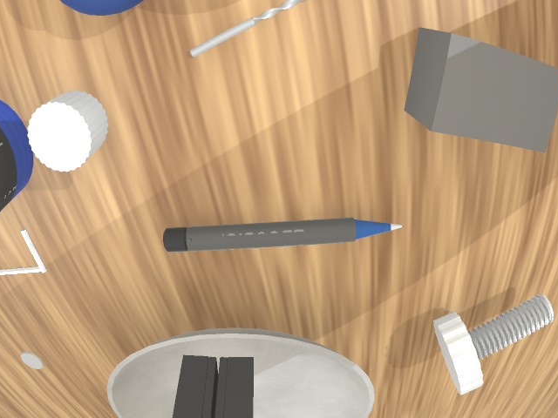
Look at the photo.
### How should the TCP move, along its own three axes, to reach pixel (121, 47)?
left 40 millimetres, up 84 millimetres and forward 72 millimetres

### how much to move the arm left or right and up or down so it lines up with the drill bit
right 5 millimetres and up 88 millimetres

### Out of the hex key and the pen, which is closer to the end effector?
the pen

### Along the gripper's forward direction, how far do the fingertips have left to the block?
47 millimetres

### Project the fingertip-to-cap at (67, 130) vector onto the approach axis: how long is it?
54 millimetres

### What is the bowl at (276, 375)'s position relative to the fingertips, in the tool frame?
right 24 millimetres, down 104 millimetres and forward 71 millimetres

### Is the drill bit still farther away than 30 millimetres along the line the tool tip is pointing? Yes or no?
yes

